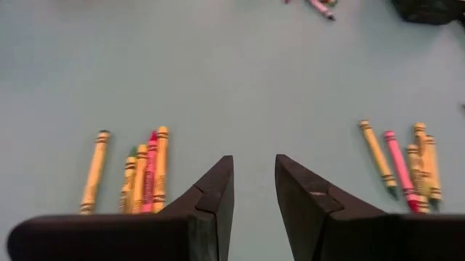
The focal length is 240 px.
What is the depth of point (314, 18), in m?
0.379
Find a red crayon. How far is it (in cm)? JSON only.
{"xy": [149, 176], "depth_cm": 20.5}
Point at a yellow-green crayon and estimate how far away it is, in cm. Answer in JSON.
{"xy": [386, 175], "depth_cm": 24.2}
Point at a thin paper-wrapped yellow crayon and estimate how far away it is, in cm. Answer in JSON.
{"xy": [138, 193], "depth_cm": 19.7}
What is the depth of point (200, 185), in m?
0.076
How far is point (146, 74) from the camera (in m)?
0.275
